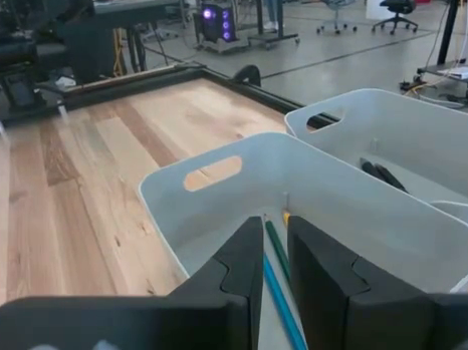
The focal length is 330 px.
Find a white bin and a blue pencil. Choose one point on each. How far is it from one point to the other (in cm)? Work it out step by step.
White bin: pixel (417, 241), depth: about 21.5 cm
Blue pencil: pixel (272, 279), depth: about 25.5 cm
Gap in the image plane: about 10.0 cm
Depth gap = 25.5 - 21.5 = 4.0 cm
Straight-line distance = sqrt(gap in the image plane^2 + depth gap^2) = sqrt(10.0^2 + 4.0^2) = 10.8 cm
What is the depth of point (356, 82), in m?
3.286
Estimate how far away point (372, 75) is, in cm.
342.1
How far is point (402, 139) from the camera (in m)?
0.364
